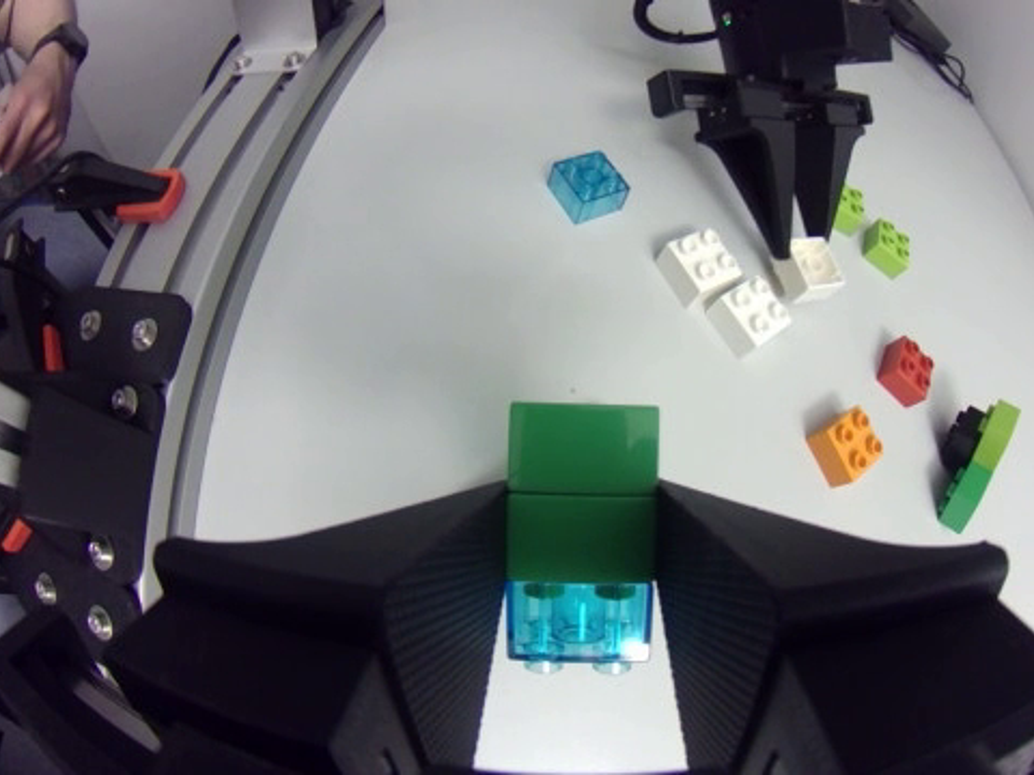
Does the long green brick at pixel column 963, row 494 need to move down or up in the image so that it reaches the translucent blue brick at pixel column 591, row 190? up
Getting the long green brick at pixel column 963, row 494 to the translucent blue brick at pixel column 591, row 190 means moving it which way on screen, right or left? left
Is the translucent blue brick at pixel column 591, row 190 too wide for gripper fingers that max out at 5.2 centimetres? Yes or no? no
